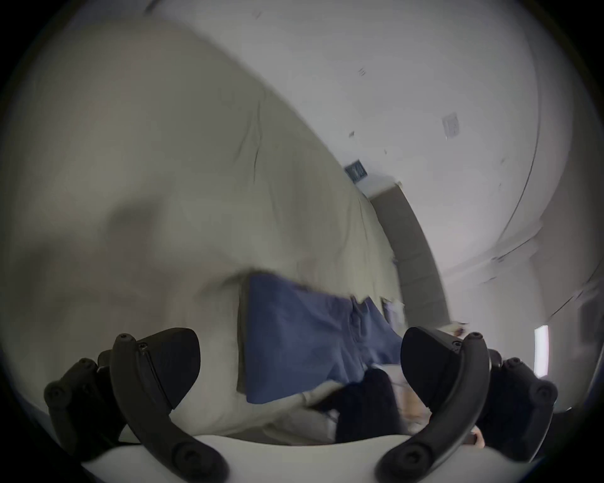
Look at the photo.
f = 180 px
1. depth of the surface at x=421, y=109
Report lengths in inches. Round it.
31in
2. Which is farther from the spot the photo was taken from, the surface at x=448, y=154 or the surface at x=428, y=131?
the surface at x=448, y=154
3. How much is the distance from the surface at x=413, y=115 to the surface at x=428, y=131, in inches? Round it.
8in
